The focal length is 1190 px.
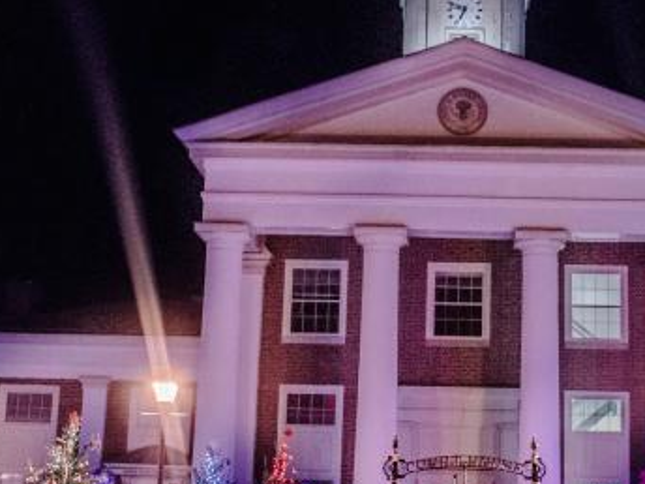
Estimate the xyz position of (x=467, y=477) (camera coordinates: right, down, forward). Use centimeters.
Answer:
(376, 610, 3055)

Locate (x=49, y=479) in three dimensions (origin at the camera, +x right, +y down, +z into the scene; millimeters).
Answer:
(-5161, 4499, 22802)

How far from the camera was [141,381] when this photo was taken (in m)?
34.3

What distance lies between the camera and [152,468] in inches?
1257

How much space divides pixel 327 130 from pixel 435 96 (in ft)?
9.28

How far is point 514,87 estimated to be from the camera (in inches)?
1151

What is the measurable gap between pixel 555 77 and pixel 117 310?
15.6 meters

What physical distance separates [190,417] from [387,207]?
29.1 ft

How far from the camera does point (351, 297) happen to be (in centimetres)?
3133

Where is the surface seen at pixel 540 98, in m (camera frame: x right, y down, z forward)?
(5.38, -3.54, 29.17)

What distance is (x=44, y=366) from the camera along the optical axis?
3491 centimetres

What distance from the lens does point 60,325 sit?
35.3 metres

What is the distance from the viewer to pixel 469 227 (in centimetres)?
2893

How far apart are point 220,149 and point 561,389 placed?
1050cm

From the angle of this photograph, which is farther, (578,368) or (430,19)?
(430,19)

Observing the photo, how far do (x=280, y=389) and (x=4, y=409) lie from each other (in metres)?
8.97

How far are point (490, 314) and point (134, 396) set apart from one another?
1065 cm

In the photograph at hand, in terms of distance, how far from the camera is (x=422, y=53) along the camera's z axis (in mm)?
29426

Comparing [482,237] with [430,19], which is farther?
[430,19]

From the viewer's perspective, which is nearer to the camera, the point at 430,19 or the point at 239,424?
the point at 239,424

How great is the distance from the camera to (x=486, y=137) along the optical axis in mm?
29269
